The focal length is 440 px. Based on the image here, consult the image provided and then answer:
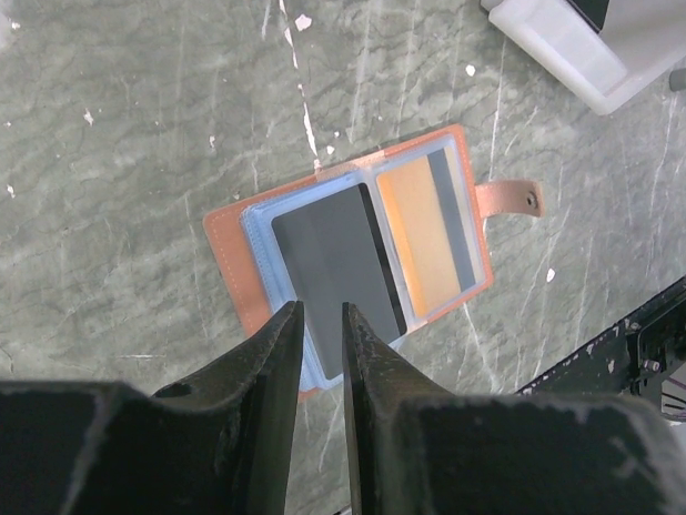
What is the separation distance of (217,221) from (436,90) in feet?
0.489

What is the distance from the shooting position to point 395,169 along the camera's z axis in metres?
0.228

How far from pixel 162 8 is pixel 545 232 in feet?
0.900

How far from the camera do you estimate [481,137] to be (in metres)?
0.273

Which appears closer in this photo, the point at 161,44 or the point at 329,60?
the point at 161,44

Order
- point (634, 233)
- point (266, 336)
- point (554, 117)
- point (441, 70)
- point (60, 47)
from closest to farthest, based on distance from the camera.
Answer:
point (266, 336) < point (60, 47) < point (441, 70) < point (554, 117) < point (634, 233)

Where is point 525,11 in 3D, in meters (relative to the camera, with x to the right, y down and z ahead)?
(0.100, -0.135, 0.238)

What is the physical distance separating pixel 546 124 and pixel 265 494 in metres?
0.306

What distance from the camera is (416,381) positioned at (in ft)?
0.268

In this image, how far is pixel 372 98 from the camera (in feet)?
0.750

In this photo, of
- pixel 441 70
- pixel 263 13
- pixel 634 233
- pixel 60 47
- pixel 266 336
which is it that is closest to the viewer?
pixel 266 336

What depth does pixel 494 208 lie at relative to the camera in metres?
0.276

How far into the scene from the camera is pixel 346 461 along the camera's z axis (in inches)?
9.55

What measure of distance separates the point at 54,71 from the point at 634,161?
16.31 inches

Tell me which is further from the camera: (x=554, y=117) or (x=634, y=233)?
(x=634, y=233)

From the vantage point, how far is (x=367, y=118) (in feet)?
0.749

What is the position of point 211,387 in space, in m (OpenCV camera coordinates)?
(-0.023, 0.023, 0.076)

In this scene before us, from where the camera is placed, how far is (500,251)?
29.2 cm

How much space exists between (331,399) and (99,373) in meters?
0.114

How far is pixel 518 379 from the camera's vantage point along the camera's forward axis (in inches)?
12.41

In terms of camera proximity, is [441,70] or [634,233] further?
[634,233]

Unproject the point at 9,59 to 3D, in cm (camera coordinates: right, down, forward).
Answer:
(-11.7, -6.9, 15.0)

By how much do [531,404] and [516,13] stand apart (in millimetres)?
266
